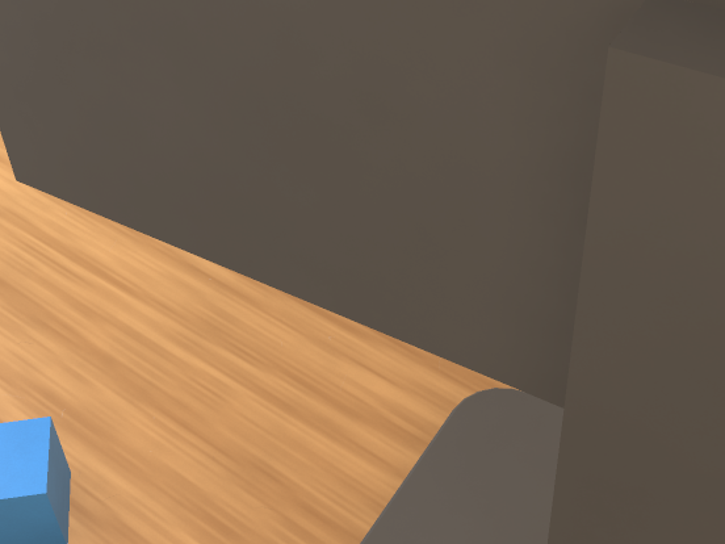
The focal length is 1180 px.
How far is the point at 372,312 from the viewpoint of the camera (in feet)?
1.35

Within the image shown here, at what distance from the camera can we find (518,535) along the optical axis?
0.48 metres

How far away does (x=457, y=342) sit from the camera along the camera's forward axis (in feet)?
1.30

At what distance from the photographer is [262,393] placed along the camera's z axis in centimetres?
55.6

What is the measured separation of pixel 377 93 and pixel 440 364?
0.24m

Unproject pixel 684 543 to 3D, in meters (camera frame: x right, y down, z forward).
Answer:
(0.096, 0.081, 0.355)

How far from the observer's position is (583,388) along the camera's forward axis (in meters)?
0.34

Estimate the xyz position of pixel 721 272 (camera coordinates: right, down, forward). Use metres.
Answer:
(0.085, 0.000, 0.282)

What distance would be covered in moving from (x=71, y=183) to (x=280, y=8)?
0.517 ft

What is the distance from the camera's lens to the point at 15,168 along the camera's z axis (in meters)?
0.48

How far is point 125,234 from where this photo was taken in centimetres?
64.1

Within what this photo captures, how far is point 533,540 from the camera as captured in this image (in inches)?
18.97
